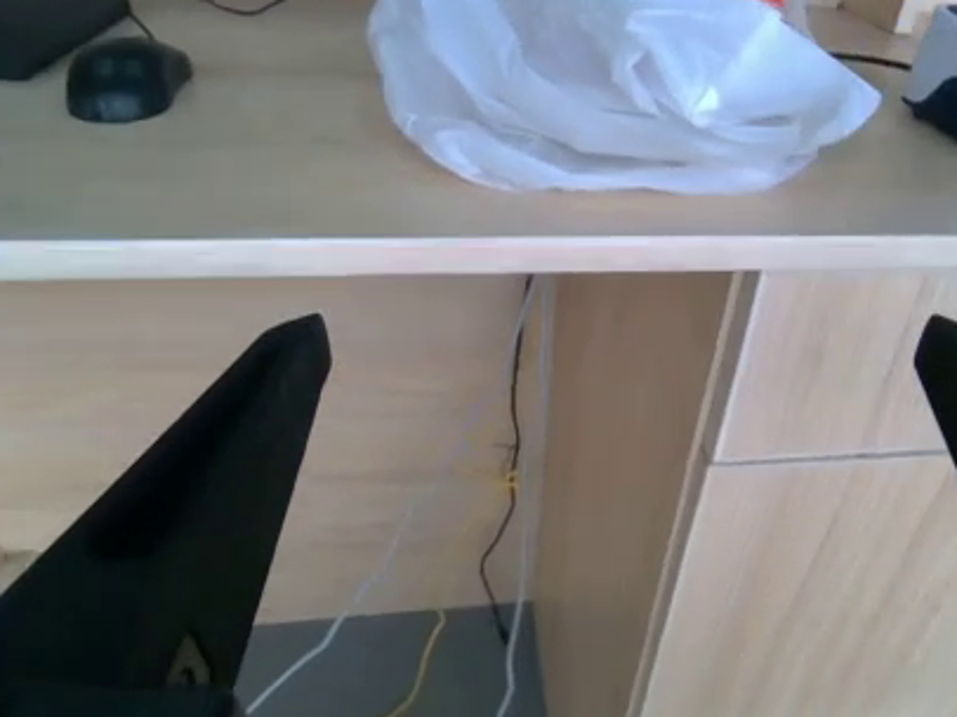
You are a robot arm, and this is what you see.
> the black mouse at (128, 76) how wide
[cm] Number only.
6.3
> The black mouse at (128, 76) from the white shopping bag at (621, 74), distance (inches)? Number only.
11.4
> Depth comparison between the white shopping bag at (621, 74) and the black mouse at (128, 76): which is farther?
black mouse
